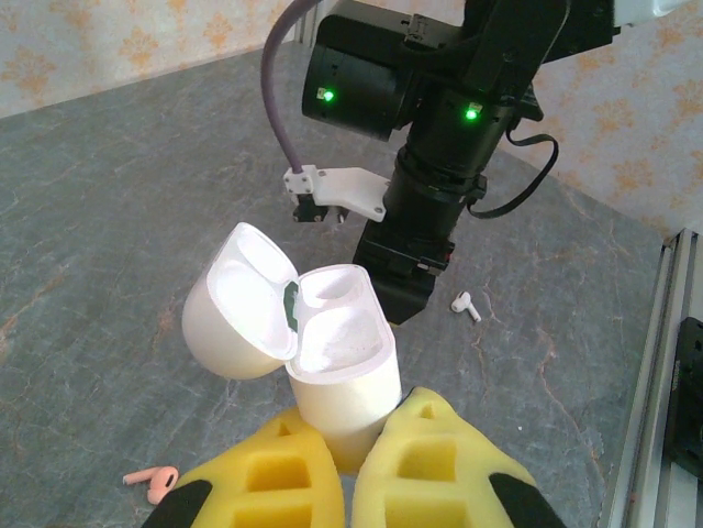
How big is the depth gap between the spot at (69, 272) and the spot at (467, 451)?
The additional distance from the camera to the spot at (69, 272), beyond the spot at (467, 451), is 30.2 centimetres.
How far away from the viewer does the spot at (102, 67) sit?
In this image, the depth of the spot at (102, 67) is roughly 56.2 centimetres.
From where this photo was taken, how far away is the spot at (54, 245)?
The distance between the camera and the spot at (54, 245) comes out to 38.3 centimetres.
Looking at this photo, what's the depth of the spot at (293, 187)?
From the lens, the spot at (293, 187) is about 31.6 centimetres away.
I need the actual distance from the spot at (627, 235) to the spot at (69, 272), not the on-screen one.
In the real scene, the spot at (627, 235) and the spot at (69, 272) are separated by 66.7 centimetres, point to point.
Tell me the distance from the viewpoint to the spot at (20, 485).
Looking through the camera, the spot at (20, 485) is about 26.1 centimetres away.
Looking at this photo, what's the depth of the spot at (627, 235)?
The distance between the camera and the spot at (627, 235) comes out to 59.1 centimetres.
How far off is the spot at (293, 187) from the spot at (102, 67)?
Between the spot at (102, 67) and the spot at (293, 187), the distance is 42.5 centimetres.
